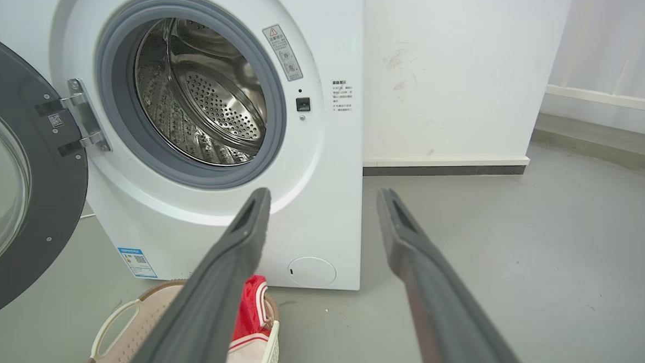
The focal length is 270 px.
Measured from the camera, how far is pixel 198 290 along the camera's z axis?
0.07 meters

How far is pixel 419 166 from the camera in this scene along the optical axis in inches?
43.39

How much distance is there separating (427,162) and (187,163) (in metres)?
0.86

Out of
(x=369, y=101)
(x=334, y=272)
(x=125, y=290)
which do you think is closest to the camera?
(x=334, y=272)

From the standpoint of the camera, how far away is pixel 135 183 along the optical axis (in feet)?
1.85

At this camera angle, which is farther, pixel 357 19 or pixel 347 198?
pixel 347 198

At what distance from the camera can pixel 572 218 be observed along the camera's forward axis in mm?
855

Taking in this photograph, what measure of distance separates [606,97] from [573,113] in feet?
0.45

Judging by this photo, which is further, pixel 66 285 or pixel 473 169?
pixel 473 169

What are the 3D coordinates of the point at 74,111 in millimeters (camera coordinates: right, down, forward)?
(-440, -124, 462)

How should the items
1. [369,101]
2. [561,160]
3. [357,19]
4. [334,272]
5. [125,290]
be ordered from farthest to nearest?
[561,160] > [369,101] > [125,290] > [334,272] > [357,19]

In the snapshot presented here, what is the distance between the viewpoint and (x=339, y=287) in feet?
2.16

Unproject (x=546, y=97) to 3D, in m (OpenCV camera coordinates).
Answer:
(1.079, -0.404, 1.302)

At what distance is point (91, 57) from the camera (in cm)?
44.0

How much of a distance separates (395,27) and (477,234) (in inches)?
27.01

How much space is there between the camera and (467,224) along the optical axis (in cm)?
87.2

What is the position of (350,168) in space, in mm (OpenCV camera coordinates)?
(48, -23, 477)

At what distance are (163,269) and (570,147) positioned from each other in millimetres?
1665

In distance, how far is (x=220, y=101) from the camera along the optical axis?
82.9 centimetres

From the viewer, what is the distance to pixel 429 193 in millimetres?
1026

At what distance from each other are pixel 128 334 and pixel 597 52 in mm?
1895

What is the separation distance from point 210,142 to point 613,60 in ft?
5.57
